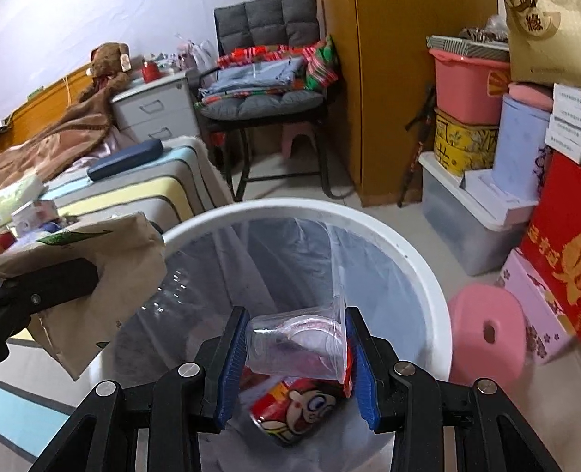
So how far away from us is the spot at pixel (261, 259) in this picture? Depth: 0.275 m.
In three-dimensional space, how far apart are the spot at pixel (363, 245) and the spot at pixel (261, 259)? 0.103 m or so.
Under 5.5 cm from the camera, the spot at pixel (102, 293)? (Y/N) N
